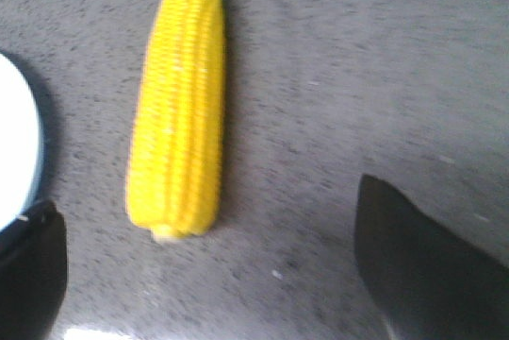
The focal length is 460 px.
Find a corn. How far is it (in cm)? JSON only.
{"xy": [172, 185], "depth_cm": 23.5}
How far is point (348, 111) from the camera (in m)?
0.277
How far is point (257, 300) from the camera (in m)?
0.249
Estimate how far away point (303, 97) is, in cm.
28.7
